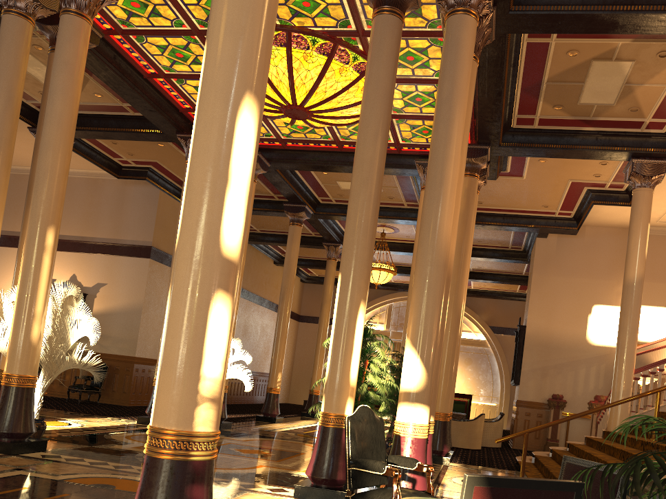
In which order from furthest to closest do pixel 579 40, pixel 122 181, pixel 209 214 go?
pixel 122 181, pixel 579 40, pixel 209 214

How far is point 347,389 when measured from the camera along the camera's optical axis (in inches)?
245

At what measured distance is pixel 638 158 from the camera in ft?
35.7

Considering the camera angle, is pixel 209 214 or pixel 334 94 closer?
pixel 209 214

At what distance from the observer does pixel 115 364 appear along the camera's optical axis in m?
16.2

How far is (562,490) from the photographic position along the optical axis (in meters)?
2.57

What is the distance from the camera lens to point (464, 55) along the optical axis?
22.3ft

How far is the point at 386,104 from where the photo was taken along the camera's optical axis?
692 cm

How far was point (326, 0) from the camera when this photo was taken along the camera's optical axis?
8540 mm

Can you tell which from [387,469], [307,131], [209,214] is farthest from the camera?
[307,131]

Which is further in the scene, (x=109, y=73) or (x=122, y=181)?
(x=122, y=181)

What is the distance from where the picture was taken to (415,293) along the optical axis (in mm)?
6305

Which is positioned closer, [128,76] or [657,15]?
[657,15]

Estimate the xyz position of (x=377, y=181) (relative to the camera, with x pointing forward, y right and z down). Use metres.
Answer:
(6.74, 0.48, -0.72)

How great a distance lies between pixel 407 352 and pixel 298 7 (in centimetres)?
515

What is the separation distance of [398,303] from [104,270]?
14.9 m

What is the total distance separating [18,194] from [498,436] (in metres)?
15.1

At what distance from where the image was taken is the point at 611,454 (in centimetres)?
810

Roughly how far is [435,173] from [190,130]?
7958 mm

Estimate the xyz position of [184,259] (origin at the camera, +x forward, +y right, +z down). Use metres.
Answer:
(3.15, -0.75, 0.06)

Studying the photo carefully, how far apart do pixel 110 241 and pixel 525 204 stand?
36.4 ft

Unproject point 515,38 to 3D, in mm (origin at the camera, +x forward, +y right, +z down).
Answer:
(8566, 2446, -2820)

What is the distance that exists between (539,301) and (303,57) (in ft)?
33.1
